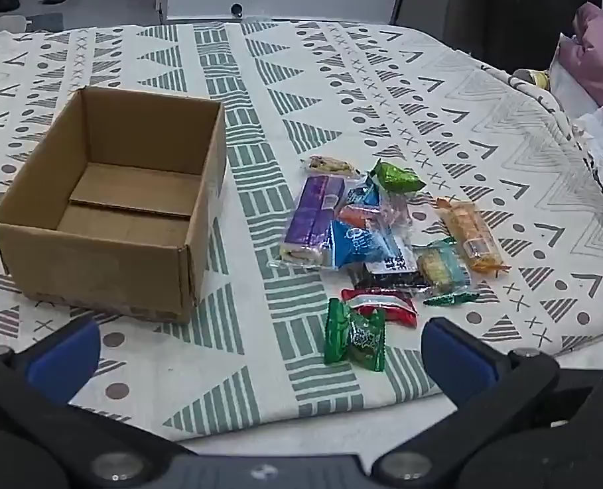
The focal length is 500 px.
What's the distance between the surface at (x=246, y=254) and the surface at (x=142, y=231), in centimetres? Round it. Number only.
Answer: 10
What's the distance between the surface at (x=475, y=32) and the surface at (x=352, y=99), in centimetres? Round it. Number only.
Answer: 42
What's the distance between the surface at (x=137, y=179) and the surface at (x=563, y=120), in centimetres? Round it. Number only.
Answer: 61
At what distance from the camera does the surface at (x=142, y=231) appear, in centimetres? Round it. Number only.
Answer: 45
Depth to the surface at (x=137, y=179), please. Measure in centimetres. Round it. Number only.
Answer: 50
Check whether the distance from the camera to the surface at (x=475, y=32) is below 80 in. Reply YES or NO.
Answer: YES
